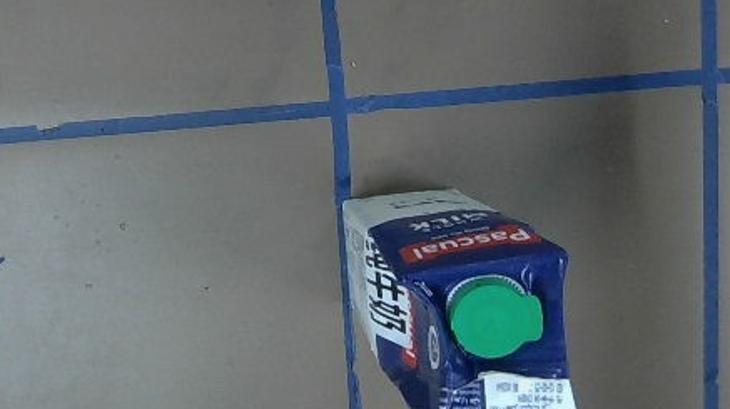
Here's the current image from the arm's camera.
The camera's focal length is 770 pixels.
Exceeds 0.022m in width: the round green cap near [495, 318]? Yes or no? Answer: Yes.
